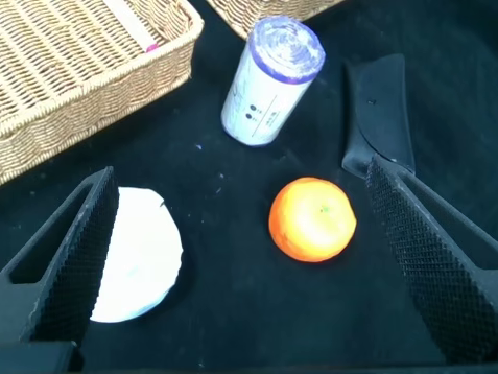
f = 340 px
Input: Judging by the image, how wide do you think the purple cap is, in cm? Roughly is fine.
Output: 6
Input: Do you know how wide the orange is, in cm? Roughly is fine.
Output: 7
